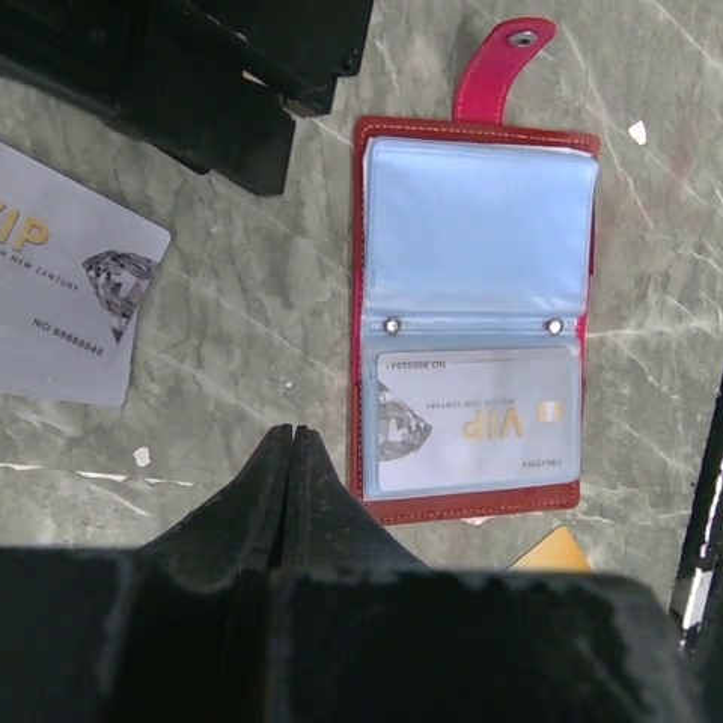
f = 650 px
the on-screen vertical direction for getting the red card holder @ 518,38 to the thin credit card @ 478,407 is down
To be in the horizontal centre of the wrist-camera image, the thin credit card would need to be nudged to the left.
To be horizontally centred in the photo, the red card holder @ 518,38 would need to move left.
